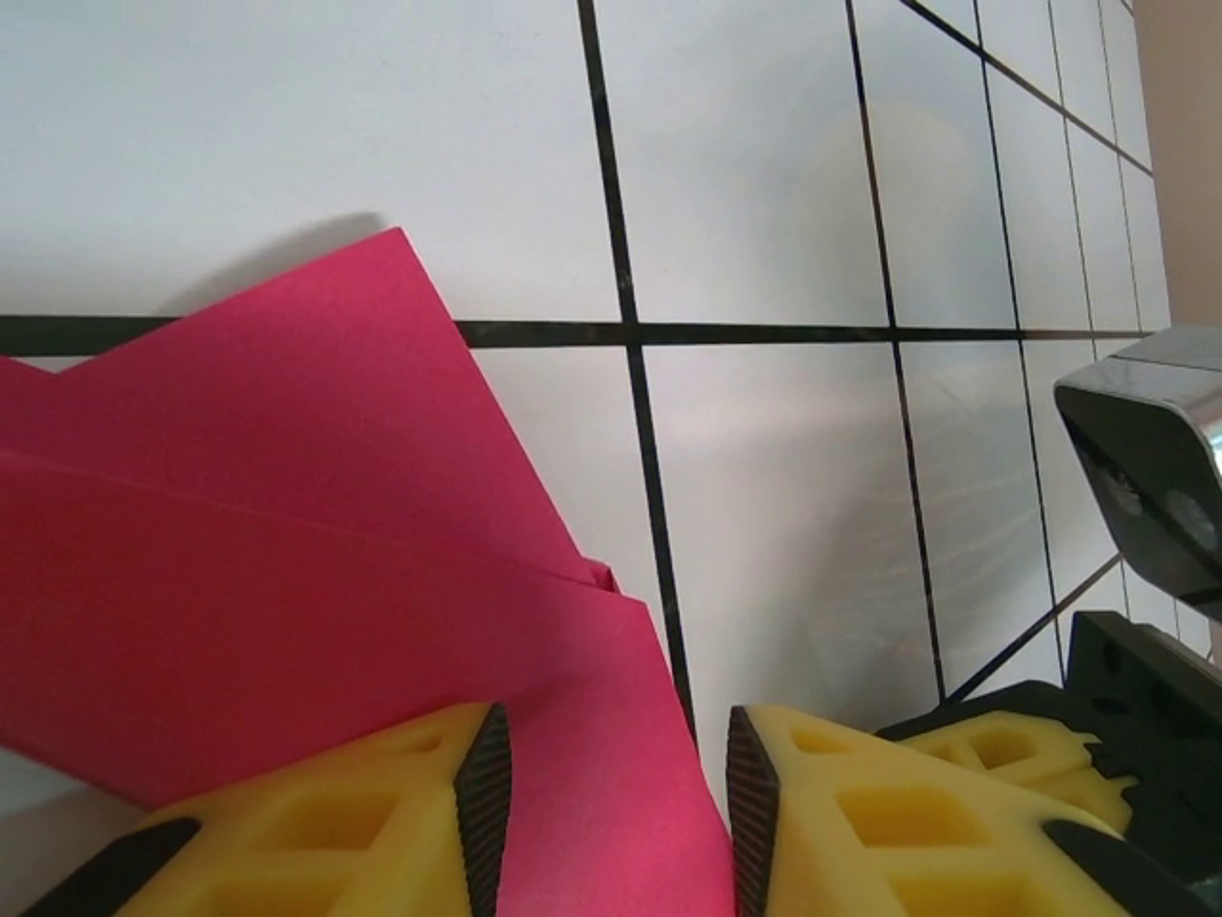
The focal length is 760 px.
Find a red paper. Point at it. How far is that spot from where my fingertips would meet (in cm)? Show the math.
Where the fingertips would meet: at (618, 738), depth ≈ 9.4 cm
Red paper: at (325, 396), depth ≈ 8.9 cm
Forward = object depth − fingertip depth = 8.9 − 9.4 = -0.5 cm
Right of the fingertips ≈ -3.5 cm
Down from the fingertips ≈ -4.2 cm
Straight-line distance = √(forward² + right² + down²) = √((-0.5)² + (-3.5)² + (-4.2)²) = 5.5 cm
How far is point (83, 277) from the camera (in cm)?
7.5
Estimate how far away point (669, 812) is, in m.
0.12
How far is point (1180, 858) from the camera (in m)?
0.11
